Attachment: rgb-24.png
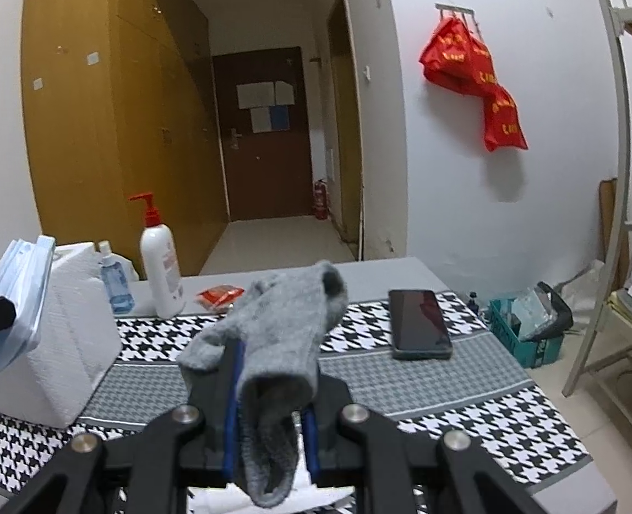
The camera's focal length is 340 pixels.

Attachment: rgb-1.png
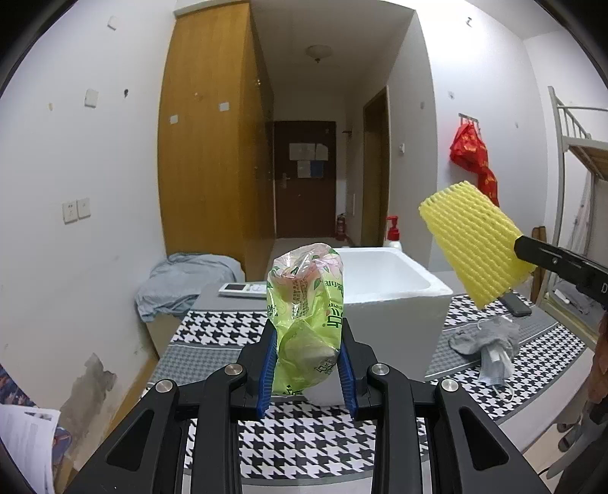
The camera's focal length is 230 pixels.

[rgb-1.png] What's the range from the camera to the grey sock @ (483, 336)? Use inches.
11.8
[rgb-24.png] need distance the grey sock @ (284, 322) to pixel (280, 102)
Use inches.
156.7
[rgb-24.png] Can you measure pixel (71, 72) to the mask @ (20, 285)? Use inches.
65.0
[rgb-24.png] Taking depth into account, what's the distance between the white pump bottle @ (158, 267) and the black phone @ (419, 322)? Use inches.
15.2
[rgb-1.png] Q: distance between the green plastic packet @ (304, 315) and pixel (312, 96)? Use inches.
167.6
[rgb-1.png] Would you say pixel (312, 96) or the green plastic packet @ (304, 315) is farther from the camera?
pixel (312, 96)
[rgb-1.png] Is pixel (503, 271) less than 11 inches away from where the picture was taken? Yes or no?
yes
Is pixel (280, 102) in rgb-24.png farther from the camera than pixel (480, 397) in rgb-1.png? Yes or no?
yes
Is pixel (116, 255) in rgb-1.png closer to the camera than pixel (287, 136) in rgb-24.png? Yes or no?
yes
